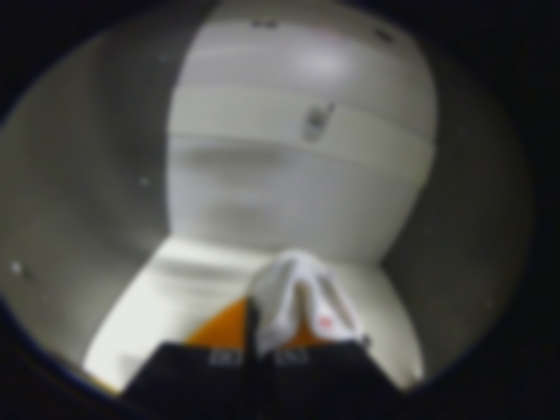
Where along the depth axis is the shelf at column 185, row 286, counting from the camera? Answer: 0.170 meters
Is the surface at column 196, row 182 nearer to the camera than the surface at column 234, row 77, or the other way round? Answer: The surface at column 234, row 77
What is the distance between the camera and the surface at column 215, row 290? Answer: 0.175 meters
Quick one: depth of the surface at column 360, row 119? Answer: 0.183 meters
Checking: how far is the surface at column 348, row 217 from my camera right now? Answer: 0.242 meters
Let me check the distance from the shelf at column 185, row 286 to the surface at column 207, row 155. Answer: 0.169 meters
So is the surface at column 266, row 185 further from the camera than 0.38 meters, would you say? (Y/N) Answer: N
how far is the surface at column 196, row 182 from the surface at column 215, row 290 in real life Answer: 0.146 meters
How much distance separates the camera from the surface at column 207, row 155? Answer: 0.200 meters
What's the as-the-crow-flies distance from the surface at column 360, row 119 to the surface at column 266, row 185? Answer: 0.145 meters
